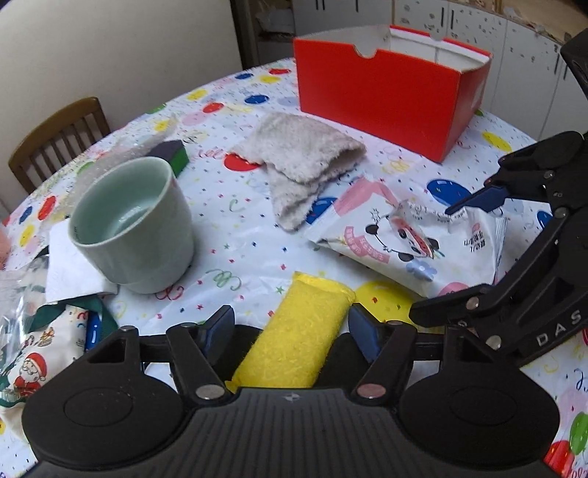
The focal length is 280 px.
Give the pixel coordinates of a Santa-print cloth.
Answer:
(33,360)

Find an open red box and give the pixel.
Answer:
[389,96]

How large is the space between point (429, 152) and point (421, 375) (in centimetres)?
23.4

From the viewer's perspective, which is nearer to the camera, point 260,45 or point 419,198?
point 419,198

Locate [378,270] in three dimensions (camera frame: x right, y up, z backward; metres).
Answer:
(0.053, -0.015, -0.164)

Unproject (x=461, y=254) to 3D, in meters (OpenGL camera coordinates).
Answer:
(0.110, -0.006, -0.155)

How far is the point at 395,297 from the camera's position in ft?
0.586

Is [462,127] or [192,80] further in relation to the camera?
[192,80]

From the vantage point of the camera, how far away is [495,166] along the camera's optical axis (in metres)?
0.263

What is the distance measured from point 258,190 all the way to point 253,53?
3168 millimetres

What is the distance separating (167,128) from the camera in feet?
1.244

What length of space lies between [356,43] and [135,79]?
0.970 metres

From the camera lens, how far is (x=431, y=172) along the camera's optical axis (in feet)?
0.848

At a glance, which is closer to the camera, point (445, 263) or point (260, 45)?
point (445, 263)

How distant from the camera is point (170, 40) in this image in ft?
2.784

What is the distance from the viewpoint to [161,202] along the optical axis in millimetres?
151

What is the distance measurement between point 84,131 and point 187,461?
3.884 feet

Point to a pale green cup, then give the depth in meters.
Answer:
[135,224], 0.139 meters

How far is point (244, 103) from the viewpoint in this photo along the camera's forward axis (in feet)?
1.301

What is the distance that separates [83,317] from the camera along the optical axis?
0.570 feet

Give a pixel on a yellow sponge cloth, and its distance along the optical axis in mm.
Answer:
(294,338), 149 mm
